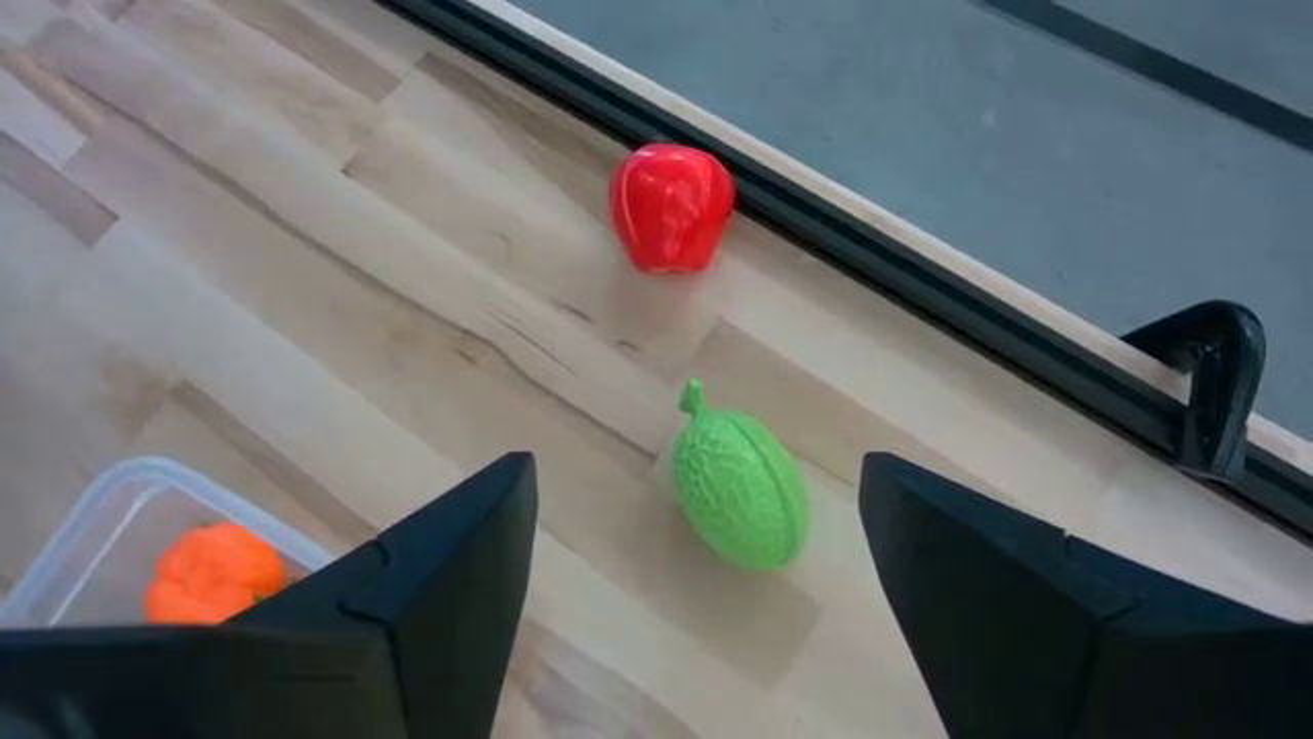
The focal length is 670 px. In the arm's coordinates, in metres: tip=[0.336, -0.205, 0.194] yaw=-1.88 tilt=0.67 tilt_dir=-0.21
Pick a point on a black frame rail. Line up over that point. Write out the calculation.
Black frame rail: pixel (926, 288)
Spot straight below the gripper: (713, 537)
Gap right in the picture: about 0.102 m
Gap up in the picture: about 0.114 m
Picture right, in the arm's axes = (cos(yaw), sin(yaw)) = (cos(-1.88), sin(-1.88)) = (-0.304, -0.953)
Picture up, in the arm's axes = (-sin(yaw), cos(yaw)) = (0.953, -0.304)
Move = gap right * picture right + gap up * picture up = 0.102 * (-0.304, -0.953) + 0.114 * (0.953, -0.304) = (0.078, -0.132) m
Goal = tip + move = (0.336, -0.205) + (0.078, -0.132) = (0.414, -0.337) m
Length of the move = sqrt(0.078^2 + (-0.132)^2) = 0.153 m
Lined up already (within 0.02 m)? 0.153 >= 0.02, so no
